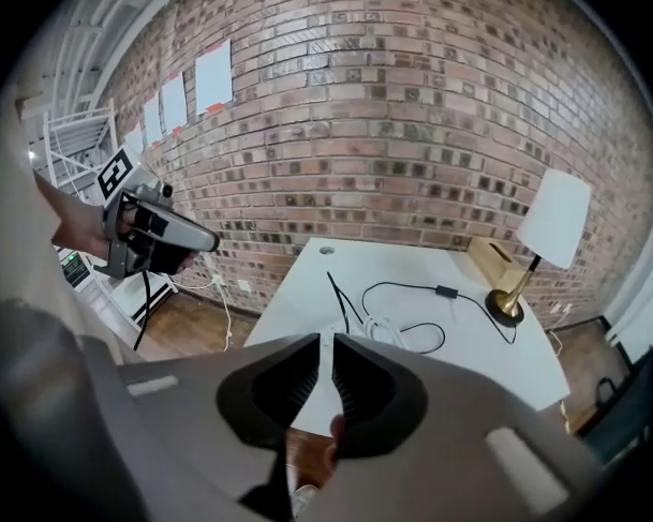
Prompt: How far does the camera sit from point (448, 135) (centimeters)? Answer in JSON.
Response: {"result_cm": 35.6}

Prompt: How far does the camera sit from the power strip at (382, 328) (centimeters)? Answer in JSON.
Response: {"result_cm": 29.2}

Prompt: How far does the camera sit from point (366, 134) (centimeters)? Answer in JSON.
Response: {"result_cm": 42.3}

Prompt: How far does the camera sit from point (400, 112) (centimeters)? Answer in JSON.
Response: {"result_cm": 35.8}

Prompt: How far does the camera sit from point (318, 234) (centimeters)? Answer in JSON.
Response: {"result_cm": 67.4}

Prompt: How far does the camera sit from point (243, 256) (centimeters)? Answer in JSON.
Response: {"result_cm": 85.4}

